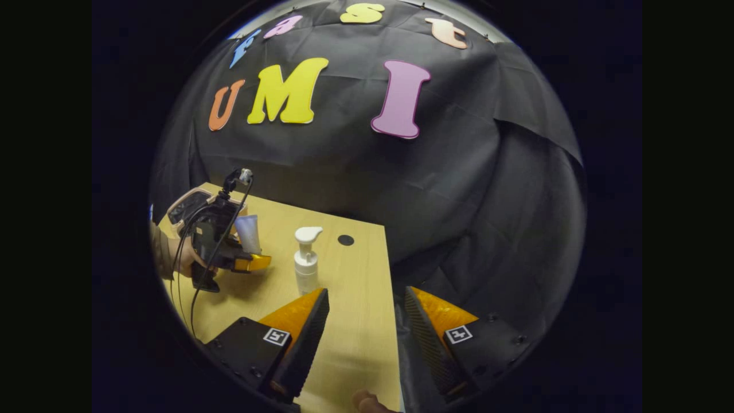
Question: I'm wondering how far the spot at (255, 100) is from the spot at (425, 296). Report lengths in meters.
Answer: 0.874 meters

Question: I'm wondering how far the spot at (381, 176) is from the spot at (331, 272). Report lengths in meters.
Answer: 0.392 meters

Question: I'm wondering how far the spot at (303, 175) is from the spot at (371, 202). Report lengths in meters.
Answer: 0.282 meters

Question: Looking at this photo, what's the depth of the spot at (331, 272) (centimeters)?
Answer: 45.4 centimeters

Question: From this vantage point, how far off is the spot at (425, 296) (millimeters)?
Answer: 117 millimeters

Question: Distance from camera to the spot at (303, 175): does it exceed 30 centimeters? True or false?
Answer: true

